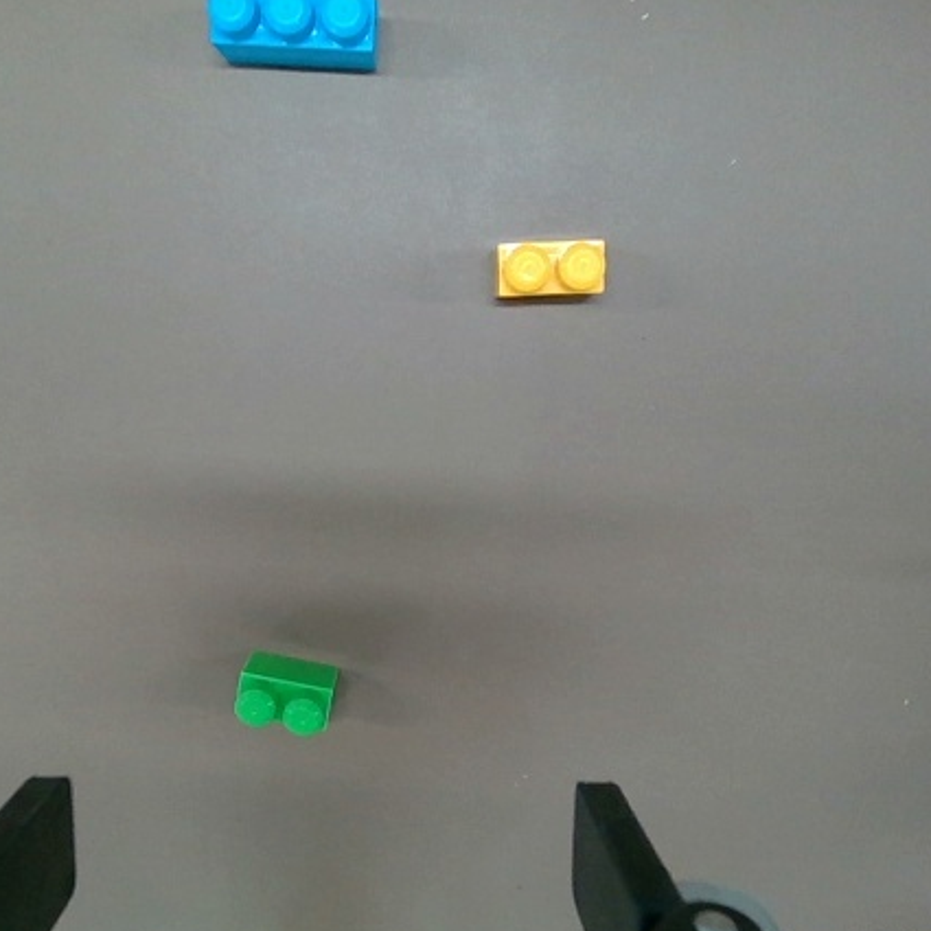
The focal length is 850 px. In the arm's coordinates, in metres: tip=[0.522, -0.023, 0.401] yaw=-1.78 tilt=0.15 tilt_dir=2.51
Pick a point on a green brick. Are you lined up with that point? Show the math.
Green brick: at (285, 695)
Going straight down, the gripper lands at: (404, 432)
Offset right in the picture ≈ -0.078 m
Offset up in the picture ≈ -0.166 m
Picture right, in the arm's axes = (cos(yaw), sin(yaw)) = (cos(-1.78), sin(-1.78)) = (-0.208, -0.978)
Picture up, in the arm's axes = (-sin(yaw), cos(yaw)) = (0.978, -0.208)
Move = offset right × picture right + offset up × picture up = -0.078 × (-0.208, -0.978) + (-0.166) × (0.978, -0.208) = (-0.146, 0.111) m
Target = tip + move = (0.522, -0.023) + (-0.146, 0.111) = (0.376, 0.088) m
Length of the move = √((-0.146)² + 0.111²) = 0.183 m
Lined up (within 0.02 m)? 0.183 ≥ 0.02, so no
